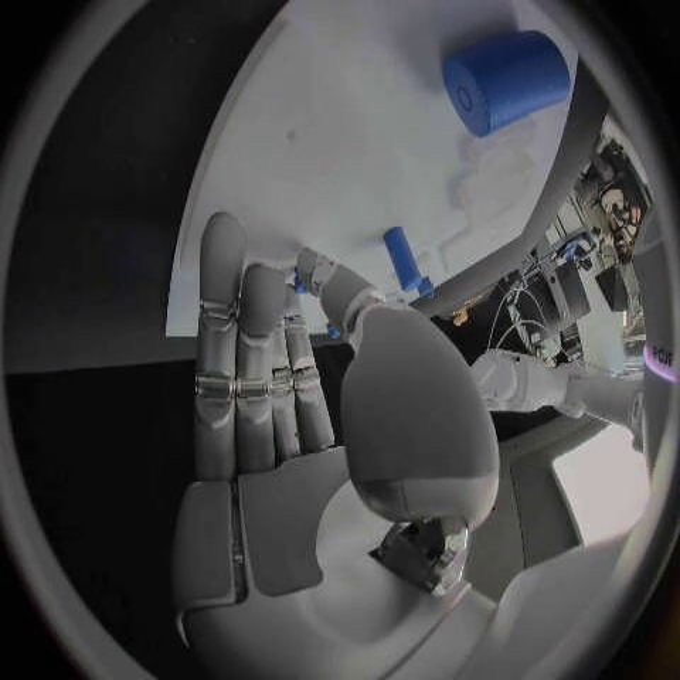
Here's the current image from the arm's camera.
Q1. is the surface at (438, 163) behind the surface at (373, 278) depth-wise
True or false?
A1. False

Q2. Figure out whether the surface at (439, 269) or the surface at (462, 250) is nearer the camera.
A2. The surface at (462, 250)

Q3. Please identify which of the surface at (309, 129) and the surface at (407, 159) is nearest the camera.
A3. The surface at (309, 129)

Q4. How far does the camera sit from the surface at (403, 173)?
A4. Around 4 inches

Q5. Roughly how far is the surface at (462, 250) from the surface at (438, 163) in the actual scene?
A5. Around 6 inches

